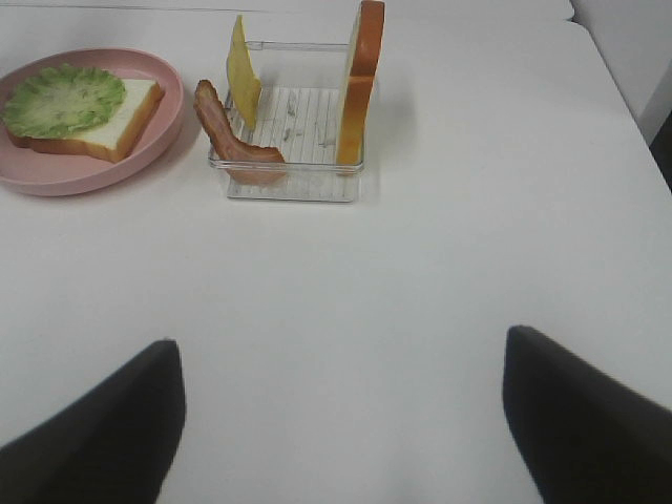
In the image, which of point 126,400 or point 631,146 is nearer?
point 126,400

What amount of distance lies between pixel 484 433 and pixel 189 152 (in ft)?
1.189

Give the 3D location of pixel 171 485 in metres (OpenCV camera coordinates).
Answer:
(-0.101, 0.154, 0.324)

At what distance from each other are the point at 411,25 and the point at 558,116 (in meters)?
0.225

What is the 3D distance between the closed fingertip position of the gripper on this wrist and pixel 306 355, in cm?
26.6

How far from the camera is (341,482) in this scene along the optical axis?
325 millimetres

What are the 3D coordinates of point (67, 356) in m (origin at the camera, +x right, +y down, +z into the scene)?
(-0.192, 0.088, 0.379)

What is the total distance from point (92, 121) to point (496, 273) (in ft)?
1.293

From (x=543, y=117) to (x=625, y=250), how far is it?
0.580 feet

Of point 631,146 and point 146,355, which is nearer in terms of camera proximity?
point 146,355

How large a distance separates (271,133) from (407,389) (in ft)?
0.963

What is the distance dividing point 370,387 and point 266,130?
29.1 cm

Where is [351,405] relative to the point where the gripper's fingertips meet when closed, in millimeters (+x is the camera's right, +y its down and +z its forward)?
(10, 85, 234)

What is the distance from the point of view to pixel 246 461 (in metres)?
0.333

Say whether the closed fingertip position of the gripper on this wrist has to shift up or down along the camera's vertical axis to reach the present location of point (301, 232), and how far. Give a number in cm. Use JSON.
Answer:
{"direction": "up", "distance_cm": 3.2}

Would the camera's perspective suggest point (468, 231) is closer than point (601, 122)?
Yes

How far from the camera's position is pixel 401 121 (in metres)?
0.547

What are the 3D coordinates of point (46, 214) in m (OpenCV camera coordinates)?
(-0.254, -0.016, 0.465)

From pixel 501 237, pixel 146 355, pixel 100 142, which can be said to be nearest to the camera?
pixel 146 355

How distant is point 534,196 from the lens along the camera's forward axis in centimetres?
47.9

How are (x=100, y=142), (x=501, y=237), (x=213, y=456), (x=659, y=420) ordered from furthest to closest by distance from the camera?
(x=100, y=142) → (x=501, y=237) → (x=213, y=456) → (x=659, y=420)

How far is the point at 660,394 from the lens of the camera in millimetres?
361

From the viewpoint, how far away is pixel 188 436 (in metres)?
0.343

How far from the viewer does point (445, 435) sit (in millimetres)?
343

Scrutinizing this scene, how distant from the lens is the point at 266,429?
1.132 feet

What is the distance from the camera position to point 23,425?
347mm

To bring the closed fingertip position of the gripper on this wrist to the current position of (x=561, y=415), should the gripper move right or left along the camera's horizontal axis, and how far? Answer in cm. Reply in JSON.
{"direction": "right", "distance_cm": 4.0}
